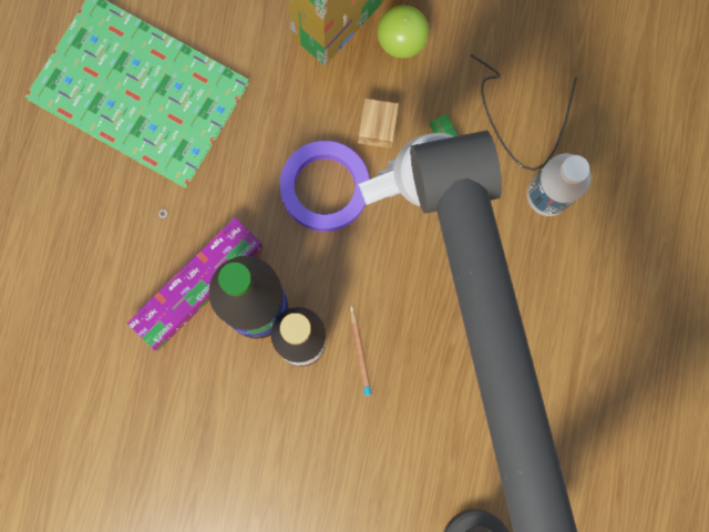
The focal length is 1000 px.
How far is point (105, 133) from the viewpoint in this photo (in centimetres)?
124.8

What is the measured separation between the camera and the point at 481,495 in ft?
3.977

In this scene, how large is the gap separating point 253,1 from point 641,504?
793mm

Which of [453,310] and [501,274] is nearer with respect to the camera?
[501,274]

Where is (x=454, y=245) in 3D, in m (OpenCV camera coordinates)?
(0.082, -0.017, 0.822)

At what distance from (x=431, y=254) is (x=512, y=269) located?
0.103m

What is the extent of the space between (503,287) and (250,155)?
546 millimetres

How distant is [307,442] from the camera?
1.216 meters

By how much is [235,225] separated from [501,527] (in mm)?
475

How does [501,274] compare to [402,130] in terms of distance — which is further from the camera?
[402,130]

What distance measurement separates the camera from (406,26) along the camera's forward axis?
1227mm

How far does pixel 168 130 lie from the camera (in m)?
1.250

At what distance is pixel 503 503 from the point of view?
121.2 cm

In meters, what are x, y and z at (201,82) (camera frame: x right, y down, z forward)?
(-0.193, -0.230, 1.259)

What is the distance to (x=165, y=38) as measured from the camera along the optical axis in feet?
4.153

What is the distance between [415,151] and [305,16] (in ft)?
1.286

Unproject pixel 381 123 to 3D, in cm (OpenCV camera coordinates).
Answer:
(3.3, -17.5, 123.3)

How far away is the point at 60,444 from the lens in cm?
120.8

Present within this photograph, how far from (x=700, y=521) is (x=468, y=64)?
0.633 m

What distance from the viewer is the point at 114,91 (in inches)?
49.41
